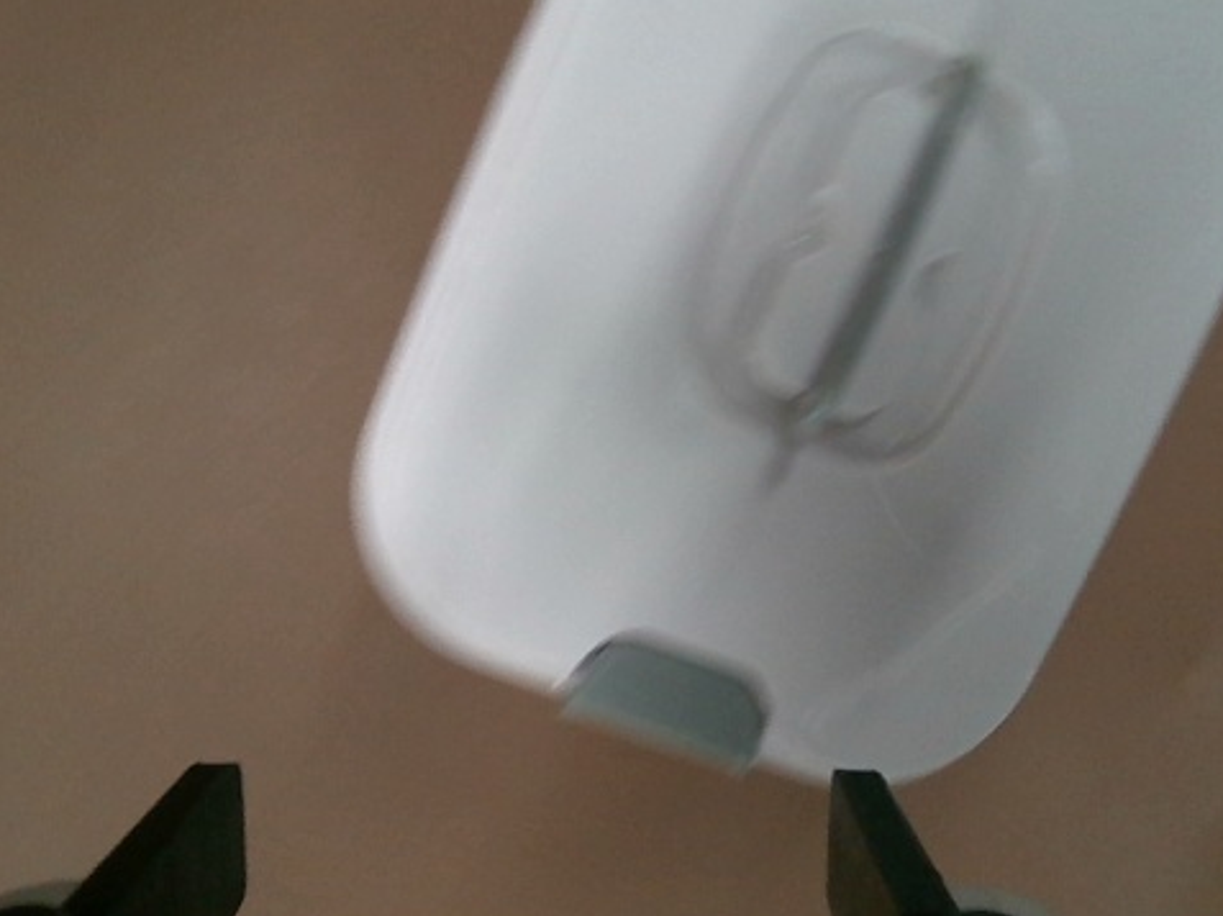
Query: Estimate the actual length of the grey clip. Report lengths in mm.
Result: 62mm.
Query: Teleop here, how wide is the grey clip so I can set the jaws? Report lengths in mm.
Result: 30mm.
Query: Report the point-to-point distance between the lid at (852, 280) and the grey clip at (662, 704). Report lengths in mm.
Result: 145mm.
